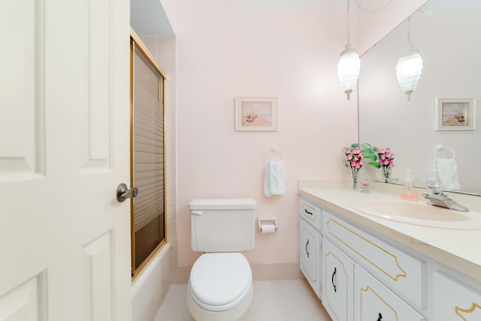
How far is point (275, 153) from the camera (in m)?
1.68
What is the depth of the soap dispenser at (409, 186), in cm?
122.7
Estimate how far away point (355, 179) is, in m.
1.63
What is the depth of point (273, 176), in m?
1.62
